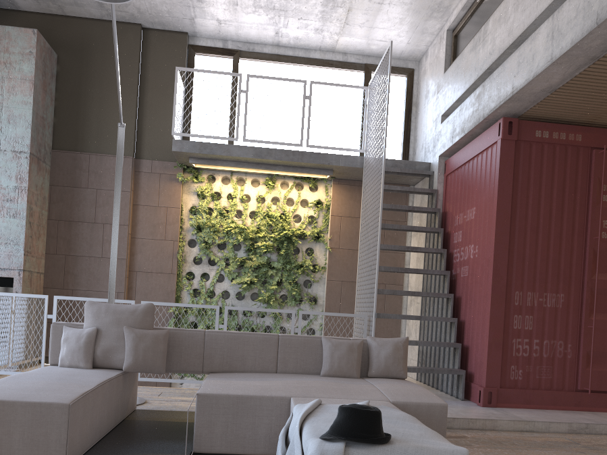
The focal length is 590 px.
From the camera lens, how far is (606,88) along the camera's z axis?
5.71 m

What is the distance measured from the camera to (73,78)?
9200 mm

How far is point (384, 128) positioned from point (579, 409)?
12.8ft

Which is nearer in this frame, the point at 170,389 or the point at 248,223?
the point at 170,389

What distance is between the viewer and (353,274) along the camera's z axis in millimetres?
9227

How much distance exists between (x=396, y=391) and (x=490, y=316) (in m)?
2.46

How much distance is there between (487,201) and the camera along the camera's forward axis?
263 inches

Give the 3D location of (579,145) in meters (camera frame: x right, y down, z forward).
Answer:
(2.99, -0.88, 6.53)

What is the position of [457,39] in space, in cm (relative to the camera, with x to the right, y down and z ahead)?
(208, -251, 839)

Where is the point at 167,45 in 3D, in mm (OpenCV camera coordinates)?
(-2059, -2717, 9517)

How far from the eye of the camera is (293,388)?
160 inches

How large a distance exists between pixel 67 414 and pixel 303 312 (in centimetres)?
408

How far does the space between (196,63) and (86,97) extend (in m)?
1.73

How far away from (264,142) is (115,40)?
3557 mm

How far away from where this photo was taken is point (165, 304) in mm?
6934

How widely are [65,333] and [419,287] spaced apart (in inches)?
210

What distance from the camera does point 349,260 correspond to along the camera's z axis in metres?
9.25

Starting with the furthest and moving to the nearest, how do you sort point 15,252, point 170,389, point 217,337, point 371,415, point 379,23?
1. point 379,23
2. point 15,252
3. point 170,389
4. point 217,337
5. point 371,415

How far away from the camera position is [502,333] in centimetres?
619

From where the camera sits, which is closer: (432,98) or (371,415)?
(371,415)

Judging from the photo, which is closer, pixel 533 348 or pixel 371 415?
pixel 371 415

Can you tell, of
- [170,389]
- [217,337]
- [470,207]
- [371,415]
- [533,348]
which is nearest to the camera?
[371,415]

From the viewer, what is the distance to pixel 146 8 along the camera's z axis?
29.3 feet
